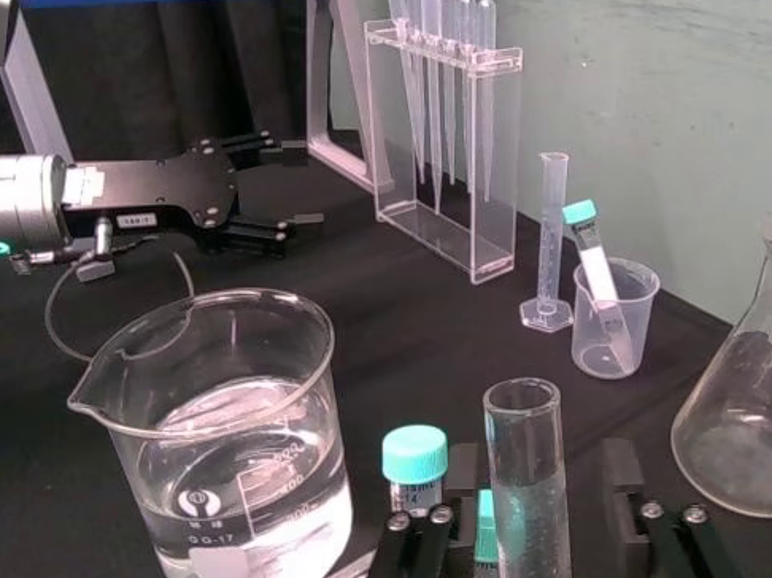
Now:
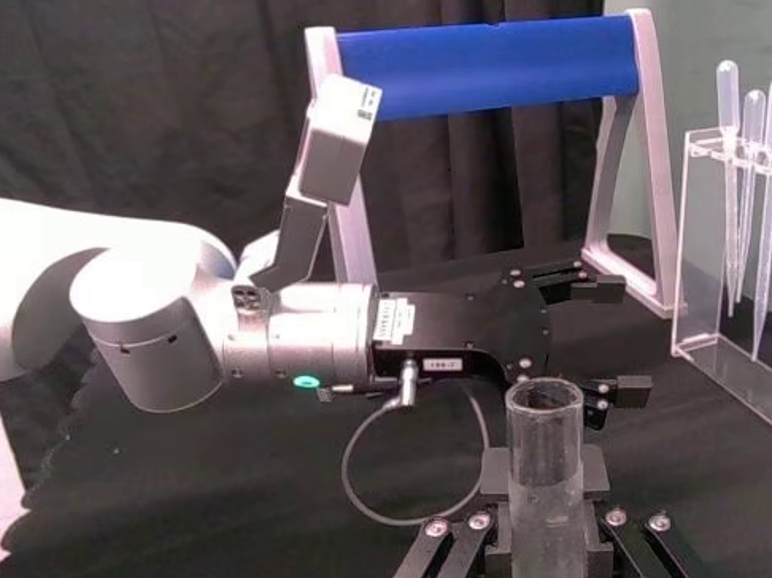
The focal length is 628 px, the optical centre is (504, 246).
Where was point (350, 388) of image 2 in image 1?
[50, 257]
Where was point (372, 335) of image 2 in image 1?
[60, 198]
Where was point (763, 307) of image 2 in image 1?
[438, 169]
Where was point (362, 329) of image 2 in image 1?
[47, 192]
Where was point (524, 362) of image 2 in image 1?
[212, 210]
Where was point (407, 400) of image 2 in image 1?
[101, 249]
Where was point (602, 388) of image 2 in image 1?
[281, 225]
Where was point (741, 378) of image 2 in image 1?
[432, 232]
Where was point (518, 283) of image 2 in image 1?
[208, 150]
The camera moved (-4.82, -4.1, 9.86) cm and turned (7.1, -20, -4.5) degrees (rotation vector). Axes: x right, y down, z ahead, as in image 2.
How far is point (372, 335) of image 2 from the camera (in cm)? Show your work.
In image 1: (60, 198)
Lens distortion: small
With the camera's turn undone = (60, 198) rotated by (-7.1, 20, 4.5) degrees = (335, 256)
Shift in y = 256 - 335 = -79 px
Pixels from centre = 256 - 246 = 10 px
Depth = (focal length · move down - pixels from centre · move ahead) / shift = (628 · (-4.1) - 10 · 9.86) / (-79) = (-2574.8 - 98.6) / (-79) = -2673.4 / (-79) = 33.8 cm
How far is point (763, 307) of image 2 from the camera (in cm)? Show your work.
In image 1: (438, 169)
Lens distortion: small
With the camera's turn undone = (438, 169) rotated by (-7.1, 20, 4.5) degrees = (664, 251)
Shift in x = 664 - 763 = -99 px
Pixels from centre = 664 - 504 = 160 px
Depth = (focal length · move right - pixels from centre · move ahead) / shift = (628 · (-4.82) - 160 · 9.86) / (-99) = (-3026.96 - 1577.6) / (-99) = -4604.56 / (-99) = 46.5 cm
